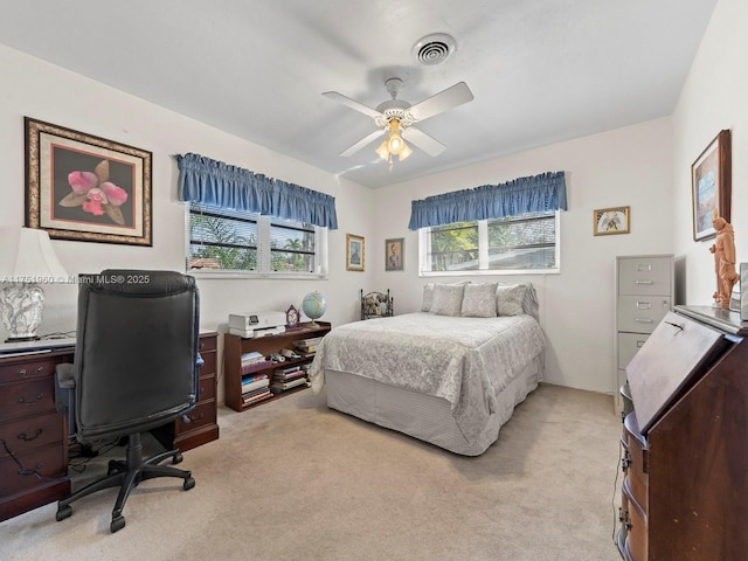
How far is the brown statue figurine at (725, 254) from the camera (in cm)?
124.3
